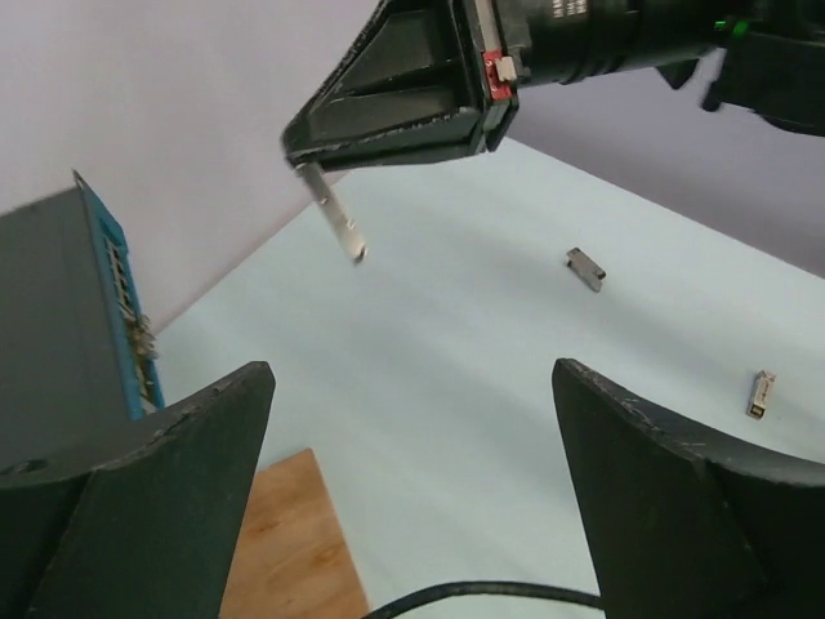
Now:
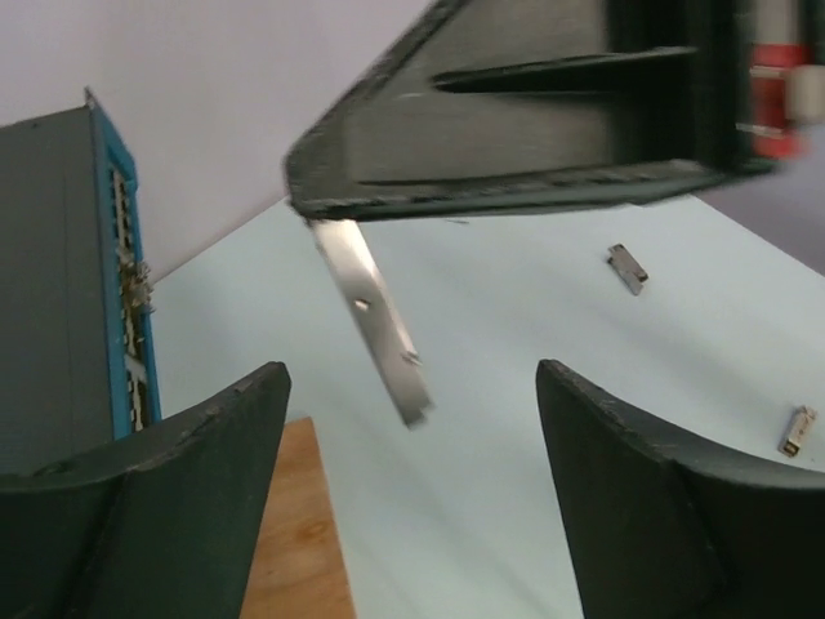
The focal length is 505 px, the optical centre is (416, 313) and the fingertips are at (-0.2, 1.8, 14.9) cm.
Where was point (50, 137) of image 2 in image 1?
[48, 216]
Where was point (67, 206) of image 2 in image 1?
[71, 274]
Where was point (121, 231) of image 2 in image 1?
[120, 291]
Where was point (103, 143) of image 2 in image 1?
[95, 216]
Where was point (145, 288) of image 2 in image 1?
[147, 337]
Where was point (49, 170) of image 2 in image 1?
[51, 245]
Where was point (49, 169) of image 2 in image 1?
[51, 244]
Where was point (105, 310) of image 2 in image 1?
[117, 358]
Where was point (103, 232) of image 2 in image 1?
[106, 292]
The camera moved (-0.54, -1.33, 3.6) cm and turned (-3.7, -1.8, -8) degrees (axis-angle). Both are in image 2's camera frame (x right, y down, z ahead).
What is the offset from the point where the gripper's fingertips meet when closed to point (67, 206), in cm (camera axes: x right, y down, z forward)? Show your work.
Same point in image 1: (71, 274)
Lens distortion: small
Without the rotation = (71, 274) rotated by (3.7, 1.8, 8) degrees = (101, 196)
Parallax in x = 101 - 67 = 34 px
Pixels from centre = 101 - 416 = -315 px
Depth = (focal length * move right - pixels from centre * move ahead) / parallax = (505 * (-0.54) - (-315) * 3.6) / 34 = (-272.7 - (-1134)) / 34 = 861.3 / 34 = 25.3 cm
Right of the camera: about -17.8 cm
Down from the camera: about -5.4 cm
Offset = (right, down, depth) - fingertips = (-17.8, -5.4, 25.3) - (-0.2, 1.8, 14.9) = (-17.6, -7.2, 10.4) cm
Between the fingers? no
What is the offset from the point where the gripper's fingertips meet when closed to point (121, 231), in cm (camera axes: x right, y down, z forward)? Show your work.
Same point in image 1: (120, 291)
Lens distortion: small
Without the rotation = (120, 291) rotated by (3.7, 1.8, 8) degrees = (147, 219)
Parallax in x = 147 - 121 = 26 px
Pixels from centre = 147 - 416 = -269 px
Depth = (focal length * move right - pixels from centre * move ahead) / parallax = (505 * (-0.54) - (-269) * 3.6) / 26 = (-272.7 - (-968.4)) / 26 = 695.7 / 26 = 26.8 cm
Right of the camera: about -15.9 cm
Down from the camera: about -4.4 cm
Offset = (right, down, depth) - fingertips = (-15.9, -4.4, 26.8) - (-0.2, 1.8, 14.9) = (-15.7, -6.2, 11.9) cm
Between the fingers? no
